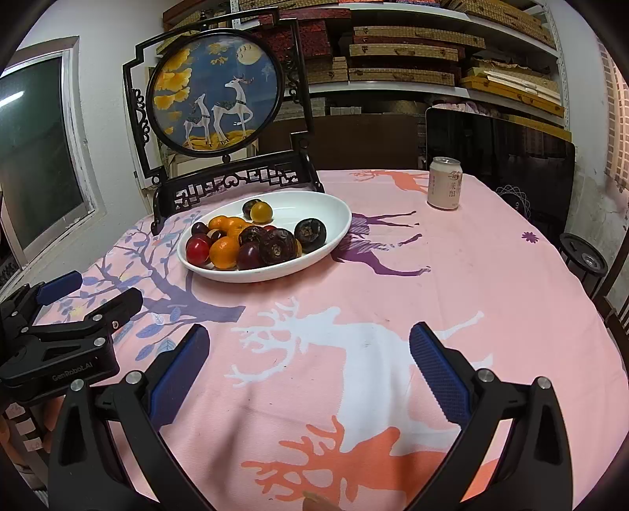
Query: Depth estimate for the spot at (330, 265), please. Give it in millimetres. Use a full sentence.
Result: Seen from the camera, the spot at (330, 265) lies at a depth of 291 millimetres.
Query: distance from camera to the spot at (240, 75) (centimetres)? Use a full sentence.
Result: The estimated depth of the spot at (240, 75) from the camera is 39.0 centimetres.
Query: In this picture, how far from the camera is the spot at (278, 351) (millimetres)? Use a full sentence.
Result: The camera sees the spot at (278, 351) at a depth of 199 millimetres.
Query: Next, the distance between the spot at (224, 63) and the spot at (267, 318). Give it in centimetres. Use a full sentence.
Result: Taking depth into account, the spot at (224, 63) and the spot at (267, 318) are 50.6 centimetres apart.
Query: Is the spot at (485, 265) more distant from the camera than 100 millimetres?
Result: yes
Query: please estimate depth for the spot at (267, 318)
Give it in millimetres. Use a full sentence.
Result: The range from the camera to the spot at (267, 318) is 231 millimetres.
